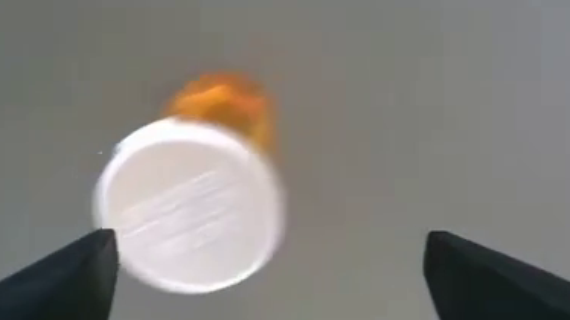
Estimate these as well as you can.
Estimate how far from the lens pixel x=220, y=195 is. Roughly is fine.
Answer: around 0.11 metres
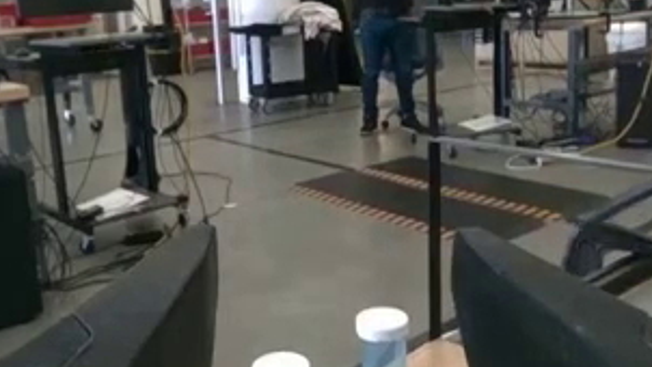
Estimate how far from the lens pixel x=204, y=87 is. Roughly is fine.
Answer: around 4.89 metres
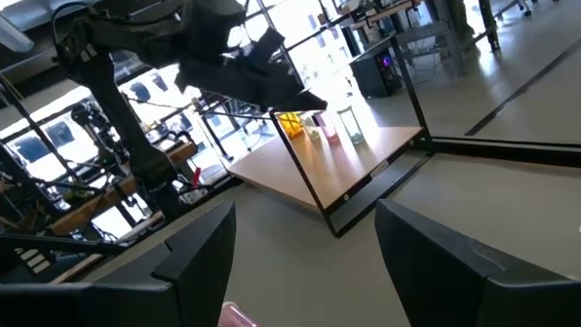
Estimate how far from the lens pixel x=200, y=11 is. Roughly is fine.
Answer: around 0.38 metres
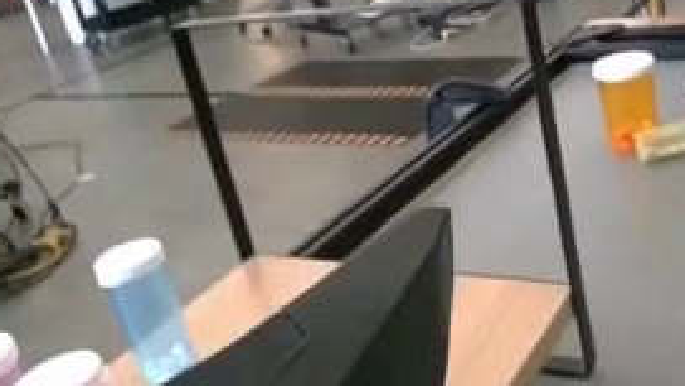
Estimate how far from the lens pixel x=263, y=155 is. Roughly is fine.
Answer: around 2.79 metres
